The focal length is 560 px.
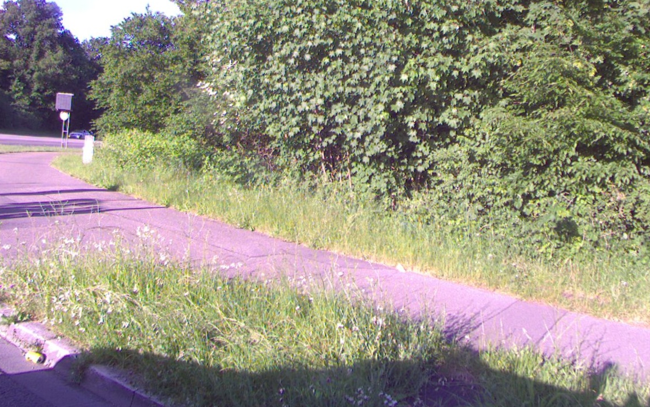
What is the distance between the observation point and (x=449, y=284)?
710cm

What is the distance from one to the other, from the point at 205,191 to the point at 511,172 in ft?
21.5

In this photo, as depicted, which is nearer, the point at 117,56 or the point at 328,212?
the point at 328,212

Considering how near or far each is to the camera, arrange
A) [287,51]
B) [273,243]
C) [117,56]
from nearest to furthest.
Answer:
[273,243] → [287,51] → [117,56]

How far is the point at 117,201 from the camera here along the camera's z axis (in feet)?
37.8

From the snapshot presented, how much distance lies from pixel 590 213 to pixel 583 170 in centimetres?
60

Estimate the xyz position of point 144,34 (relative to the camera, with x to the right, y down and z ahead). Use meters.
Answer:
(-9.14, -8.23, 28.12)

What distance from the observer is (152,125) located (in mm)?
29262

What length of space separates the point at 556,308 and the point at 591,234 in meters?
1.67

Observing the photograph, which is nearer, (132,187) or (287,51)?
(287,51)

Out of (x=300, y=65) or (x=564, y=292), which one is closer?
(x=564, y=292)

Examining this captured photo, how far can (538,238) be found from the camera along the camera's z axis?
8.29 m

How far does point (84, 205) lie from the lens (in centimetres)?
1066

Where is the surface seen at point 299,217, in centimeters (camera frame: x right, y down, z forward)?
(-42, 21, 916)

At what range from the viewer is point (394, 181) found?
1081 centimetres

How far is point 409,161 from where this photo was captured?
11.6 metres

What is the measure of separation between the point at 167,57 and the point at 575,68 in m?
23.5

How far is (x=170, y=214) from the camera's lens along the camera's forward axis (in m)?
10.5

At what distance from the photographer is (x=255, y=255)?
7.67 meters

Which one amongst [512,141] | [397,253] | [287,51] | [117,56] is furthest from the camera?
[117,56]

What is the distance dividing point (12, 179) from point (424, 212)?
10.8 meters

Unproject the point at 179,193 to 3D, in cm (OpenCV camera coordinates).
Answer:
(-306, -20, 1181)

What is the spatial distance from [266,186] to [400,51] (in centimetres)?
434
